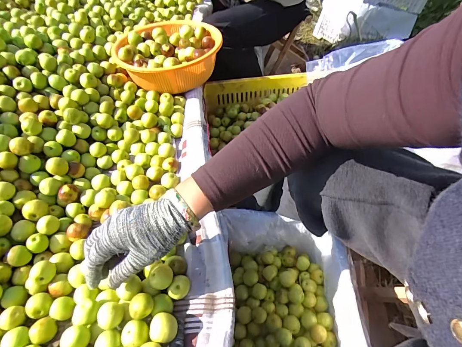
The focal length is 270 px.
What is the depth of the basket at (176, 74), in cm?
71.0
